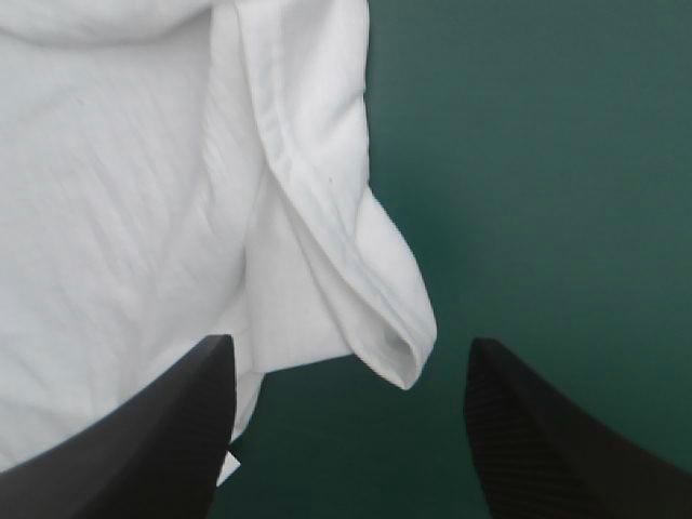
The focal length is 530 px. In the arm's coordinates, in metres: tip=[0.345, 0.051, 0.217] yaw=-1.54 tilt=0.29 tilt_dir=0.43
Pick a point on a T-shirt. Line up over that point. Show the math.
T-shirt: pixel (378, 314)
Going straight down, the gripper lands at: (376, 284)
Error right in the picture ≈ 0.001 m
Error up in the picture ≈ -0.014 m
Picture right, in the arm's axes = (cos(yaw), sin(yaw)) = (cos(-1.54), sin(-1.54)) = (0.031, -1.000)
Picture up, in the arm's axes = (-sin(yaw), cos(yaw)) = (1.000, 0.031)
Move = error right × picture right + error up × picture up = 0.001 × (0.031, -1.000) + (-0.014) × (1.000, 0.031) = (-0.014, -0.001) m
Target = tip + move = (0.345, 0.051) + (-0.014, -0.001) = (0.331, 0.050) m
Length of the move = √((-0.014)² + (-0.001)²) = 0.014 m
Lined up before moving (within 0.02 m)? 0.014 < 0.02, so yes
